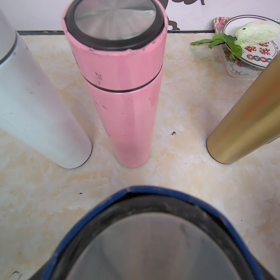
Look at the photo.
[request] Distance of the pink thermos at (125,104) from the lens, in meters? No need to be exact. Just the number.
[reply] 0.12
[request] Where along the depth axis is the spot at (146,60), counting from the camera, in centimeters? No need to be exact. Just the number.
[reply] 9
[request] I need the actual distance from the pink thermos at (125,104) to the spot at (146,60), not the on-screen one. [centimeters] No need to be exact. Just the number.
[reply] 4
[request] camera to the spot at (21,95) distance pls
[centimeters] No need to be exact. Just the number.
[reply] 13
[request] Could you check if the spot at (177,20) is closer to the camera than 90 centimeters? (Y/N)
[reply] Y
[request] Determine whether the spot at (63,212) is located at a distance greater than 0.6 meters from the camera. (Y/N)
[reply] N
